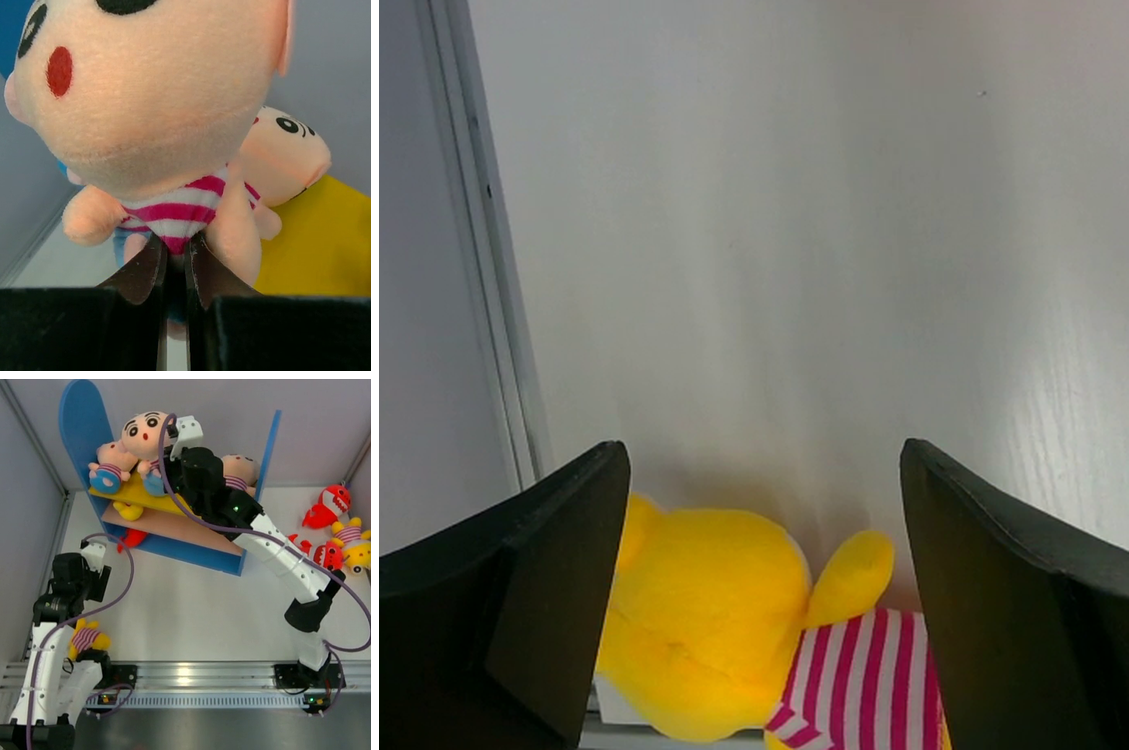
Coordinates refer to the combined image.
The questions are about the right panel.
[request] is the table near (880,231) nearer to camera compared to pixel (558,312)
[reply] Yes.
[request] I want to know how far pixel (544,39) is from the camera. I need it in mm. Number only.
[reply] 360
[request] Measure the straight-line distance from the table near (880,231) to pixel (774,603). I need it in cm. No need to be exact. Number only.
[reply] 18
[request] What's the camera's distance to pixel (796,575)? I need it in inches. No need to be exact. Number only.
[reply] 11
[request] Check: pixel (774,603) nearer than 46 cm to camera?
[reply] Yes.
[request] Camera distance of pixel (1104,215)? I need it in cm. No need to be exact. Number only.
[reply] 27
